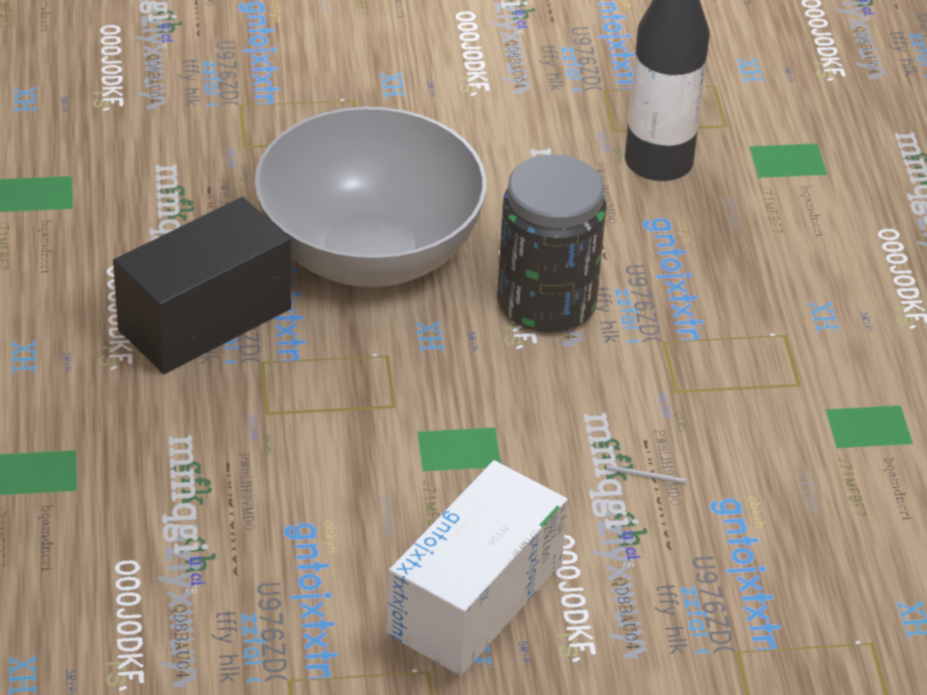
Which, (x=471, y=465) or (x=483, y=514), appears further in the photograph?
(x=471, y=465)

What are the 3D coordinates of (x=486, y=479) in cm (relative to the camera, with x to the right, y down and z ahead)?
(1.7, 9.5, 197.2)

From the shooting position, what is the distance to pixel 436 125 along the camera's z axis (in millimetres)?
2259

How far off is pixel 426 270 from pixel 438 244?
0.03 metres

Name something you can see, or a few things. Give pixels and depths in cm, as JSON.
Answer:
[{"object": "box", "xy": [476, 566], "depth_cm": 191.1}]

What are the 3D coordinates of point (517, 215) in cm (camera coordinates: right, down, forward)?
(4.2, -10.2, 212.0)

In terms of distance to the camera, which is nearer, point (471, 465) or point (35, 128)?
point (471, 465)

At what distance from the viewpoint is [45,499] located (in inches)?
80.26

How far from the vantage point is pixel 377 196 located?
228.7cm

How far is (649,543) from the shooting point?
6.658 feet

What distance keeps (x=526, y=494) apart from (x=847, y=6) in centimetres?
76.2

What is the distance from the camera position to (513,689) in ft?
6.32

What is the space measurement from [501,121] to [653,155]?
0.489 feet

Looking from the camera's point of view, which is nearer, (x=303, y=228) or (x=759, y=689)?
(x=759, y=689)

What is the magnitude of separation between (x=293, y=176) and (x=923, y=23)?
2.074ft

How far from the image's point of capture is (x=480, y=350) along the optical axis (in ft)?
7.12

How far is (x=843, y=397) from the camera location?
2.15m

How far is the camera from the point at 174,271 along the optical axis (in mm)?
2109
